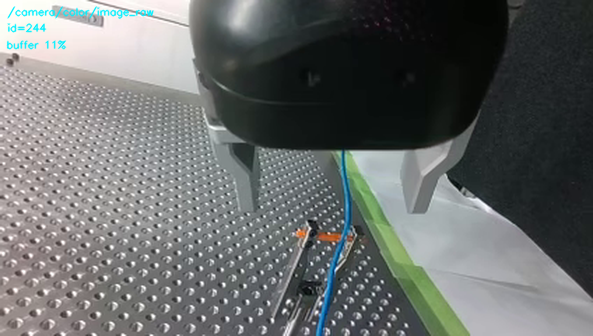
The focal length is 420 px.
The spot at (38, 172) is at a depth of 0.45 m.
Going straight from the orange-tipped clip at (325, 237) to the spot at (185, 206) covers 0.30 m.
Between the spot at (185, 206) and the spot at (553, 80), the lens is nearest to the spot at (185, 206).
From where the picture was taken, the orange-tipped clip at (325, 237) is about 0.22 m away.
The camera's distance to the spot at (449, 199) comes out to 0.81 m.
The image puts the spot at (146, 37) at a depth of 1.10 m.
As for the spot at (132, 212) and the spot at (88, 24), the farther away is the spot at (88, 24).
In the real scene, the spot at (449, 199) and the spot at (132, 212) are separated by 0.58 m, point to point.
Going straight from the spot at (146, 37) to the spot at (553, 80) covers 0.94 m.
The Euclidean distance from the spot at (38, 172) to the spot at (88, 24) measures 0.76 m.
